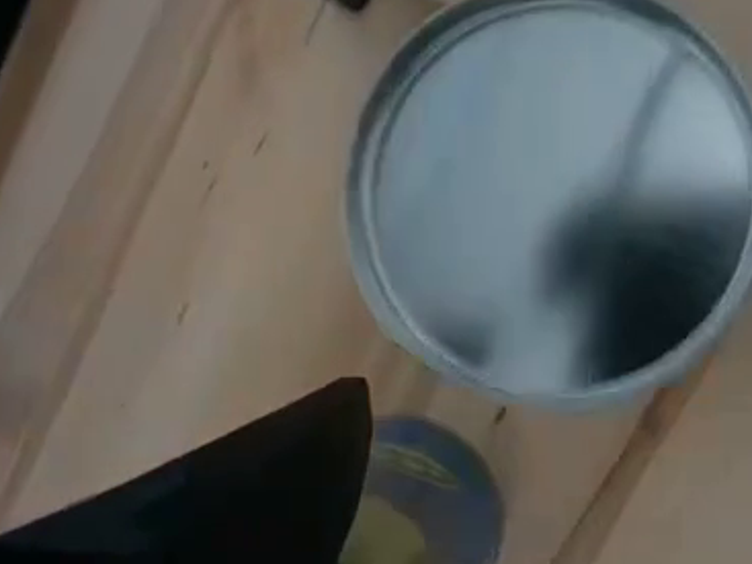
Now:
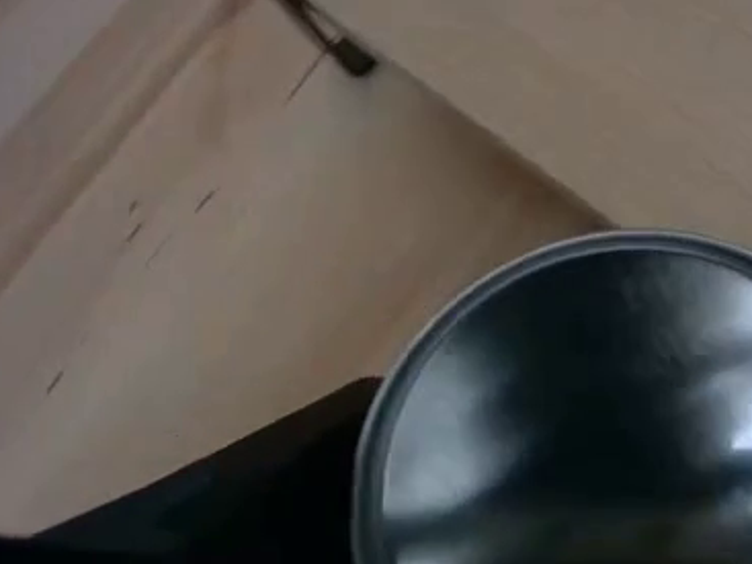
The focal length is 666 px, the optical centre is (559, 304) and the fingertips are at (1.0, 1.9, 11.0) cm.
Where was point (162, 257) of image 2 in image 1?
[236, 200]
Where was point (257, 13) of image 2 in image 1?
out of view
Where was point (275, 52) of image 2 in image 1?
[287, 6]
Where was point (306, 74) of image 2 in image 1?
[315, 20]
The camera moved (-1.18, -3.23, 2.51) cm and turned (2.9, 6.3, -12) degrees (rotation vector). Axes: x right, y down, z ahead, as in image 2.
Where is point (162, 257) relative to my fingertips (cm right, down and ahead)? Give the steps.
Match in image 1: (236, 200)
Lens distortion: small
Corrected for the turn = (236, 200) rotated by (-2.9, -6.3, 12) degrees = (172, 153)
Disparity in y = 153 - 257 = -104 px
Pixels from centre = 153 - 304 = -151 px
Depth = (focal length · move down - pixels from centre · move ahead) / disparity = (666 · (-3.23) - (-151) · 2.51) / (-104) = (-2151.18 - (-379.01)) / (-104) = -1772.17 / (-104) = 17.0 cm
Right of the camera = (x - centre x) · depth / focal length = (162 - 559) · 17.0 / 666 = -10.1 cm
Down from the camera = (y - centre y) · depth / focal length = (257 - 304) · 17.0 / 666 = -1.2 cm
From the fingertips = (right, down, depth) - fingertips = (-10.1, -1.2, 17.0) - (1.0, 1.9, 11.0) = (-11.1, -3.1, 6.0) cm
Between the fingers? no
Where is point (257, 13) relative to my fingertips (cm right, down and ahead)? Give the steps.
Match in image 1: out of view, so can't triangulate
Depth ≈ 16.7 cm
Right of the camera ≈ -7.7 cm
Down from the camera ≈ -7.4 cm
From the fingertips = (right, down, depth) - fingertips = (-7.7, -7.4, 16.7) - (1.0, 1.9, 11.0) = (-8.7, -9.3, 5.7) cm
Between the fingers? no
